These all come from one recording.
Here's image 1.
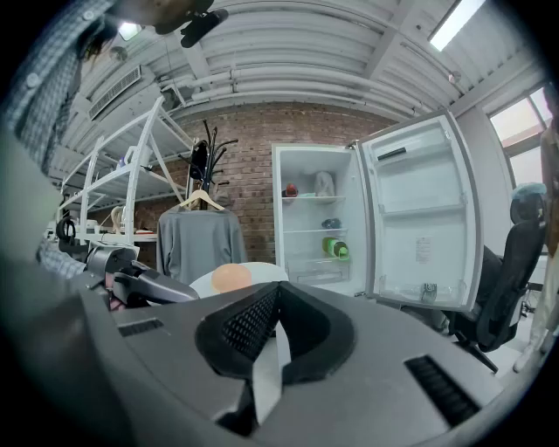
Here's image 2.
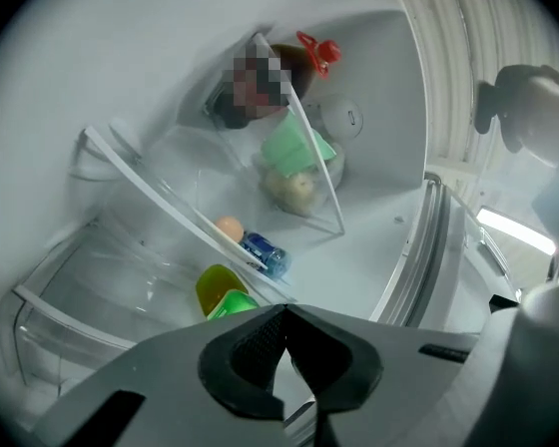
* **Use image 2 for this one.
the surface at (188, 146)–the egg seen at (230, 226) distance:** 279 millimetres.
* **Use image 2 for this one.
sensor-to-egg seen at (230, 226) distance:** 198 millimetres.
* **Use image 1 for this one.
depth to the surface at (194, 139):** 1102 millimetres.
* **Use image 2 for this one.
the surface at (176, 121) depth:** 253 millimetres.
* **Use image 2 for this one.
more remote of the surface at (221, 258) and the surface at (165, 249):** The surface at (221, 258).
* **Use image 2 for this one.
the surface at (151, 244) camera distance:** 318 millimetres.
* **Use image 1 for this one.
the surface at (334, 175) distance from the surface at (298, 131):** 740 millimetres.
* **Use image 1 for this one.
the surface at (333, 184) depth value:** 865 millimetres.
